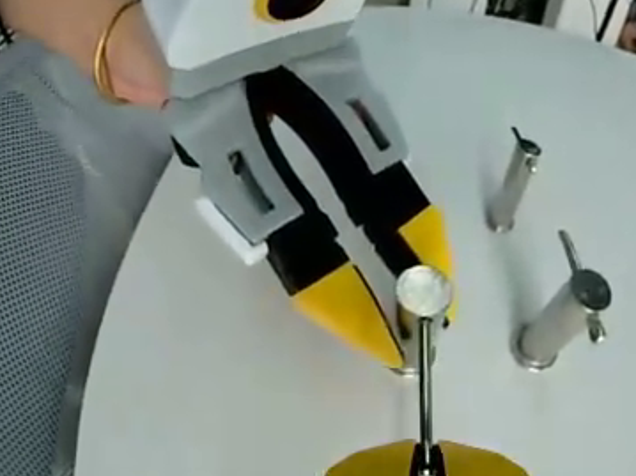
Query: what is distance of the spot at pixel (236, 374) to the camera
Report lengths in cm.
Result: ~17.6 centimeters.
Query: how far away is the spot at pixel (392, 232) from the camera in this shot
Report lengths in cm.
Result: ~14.1 centimeters.
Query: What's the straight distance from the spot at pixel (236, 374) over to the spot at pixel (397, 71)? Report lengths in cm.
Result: ~30.2 centimeters.
